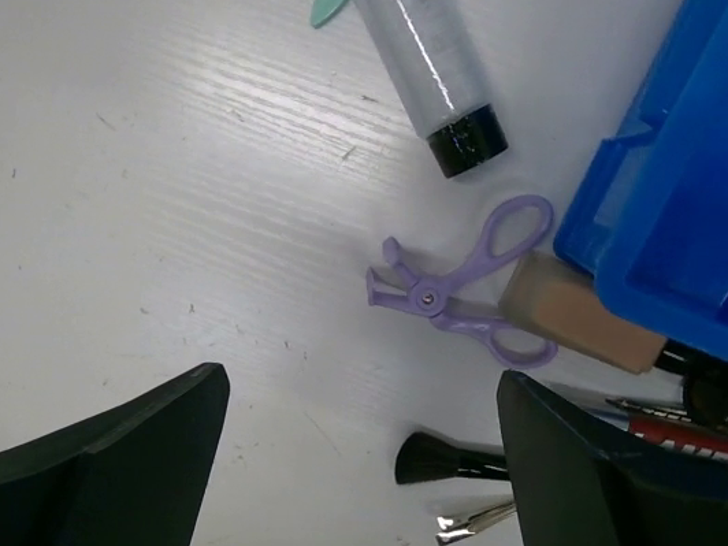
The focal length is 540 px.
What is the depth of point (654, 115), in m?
0.171
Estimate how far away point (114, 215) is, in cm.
26.4
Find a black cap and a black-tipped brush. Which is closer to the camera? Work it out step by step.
Black cap: pixel (467, 143), depth ~ 21.3 cm
Black-tipped brush: pixel (427, 457), depth ~ 27.8 cm
Comparison: 21.3 < 27.8
Answer: black cap
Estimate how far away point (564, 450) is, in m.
0.097
